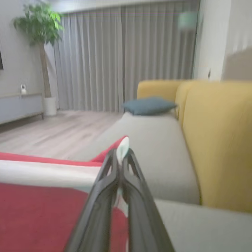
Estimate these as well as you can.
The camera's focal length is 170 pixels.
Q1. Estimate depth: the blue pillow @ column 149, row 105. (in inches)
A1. That's 69.9 in.

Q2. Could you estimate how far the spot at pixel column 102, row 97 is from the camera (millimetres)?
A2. Around 3987 mm.

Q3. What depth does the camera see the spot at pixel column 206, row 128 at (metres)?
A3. It's roughly 0.691 m from the lens.

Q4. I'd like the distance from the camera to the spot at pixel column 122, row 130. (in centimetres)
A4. Looks like 118.8 cm.

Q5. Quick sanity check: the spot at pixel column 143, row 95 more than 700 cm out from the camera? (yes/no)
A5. No.

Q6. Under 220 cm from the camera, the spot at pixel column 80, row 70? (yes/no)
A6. No.

